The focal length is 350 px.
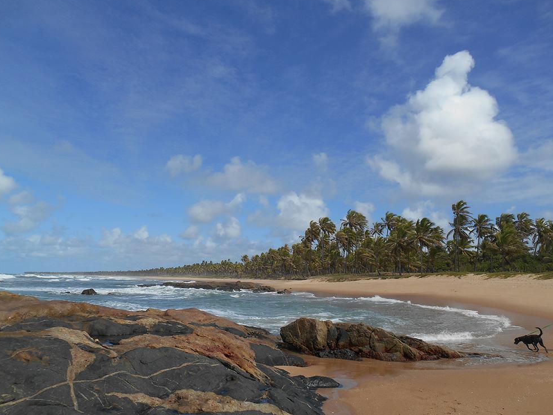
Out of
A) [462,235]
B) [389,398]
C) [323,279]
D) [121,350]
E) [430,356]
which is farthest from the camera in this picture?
[323,279]

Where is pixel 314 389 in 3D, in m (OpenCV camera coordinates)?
(0.87, 4.13, 7.90)

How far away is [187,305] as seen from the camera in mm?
29315

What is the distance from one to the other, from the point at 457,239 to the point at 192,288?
47.7 meters

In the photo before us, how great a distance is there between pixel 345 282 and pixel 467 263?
78.0ft

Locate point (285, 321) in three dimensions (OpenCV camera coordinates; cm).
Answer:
(51, 629, 1908)

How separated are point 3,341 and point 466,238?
217ft

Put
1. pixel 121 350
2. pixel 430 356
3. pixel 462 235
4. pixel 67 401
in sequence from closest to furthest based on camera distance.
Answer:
pixel 67 401 < pixel 121 350 < pixel 430 356 < pixel 462 235

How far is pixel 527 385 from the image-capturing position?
7720 millimetres

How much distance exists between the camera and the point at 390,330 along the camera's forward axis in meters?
15.8

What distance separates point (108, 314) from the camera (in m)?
8.76

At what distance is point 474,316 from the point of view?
19.8m

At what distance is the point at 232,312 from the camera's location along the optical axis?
2386 cm

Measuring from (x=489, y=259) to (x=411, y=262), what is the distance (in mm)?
13580

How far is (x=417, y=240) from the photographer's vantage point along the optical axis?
58572 millimetres

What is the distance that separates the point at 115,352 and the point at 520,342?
1374 centimetres

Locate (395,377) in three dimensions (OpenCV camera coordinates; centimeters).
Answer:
(305, 435, 889)

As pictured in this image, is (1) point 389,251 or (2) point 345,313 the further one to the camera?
(1) point 389,251

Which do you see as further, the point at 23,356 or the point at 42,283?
the point at 42,283

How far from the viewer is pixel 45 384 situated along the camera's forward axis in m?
4.45

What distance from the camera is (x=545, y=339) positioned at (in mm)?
13405

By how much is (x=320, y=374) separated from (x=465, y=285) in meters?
34.1
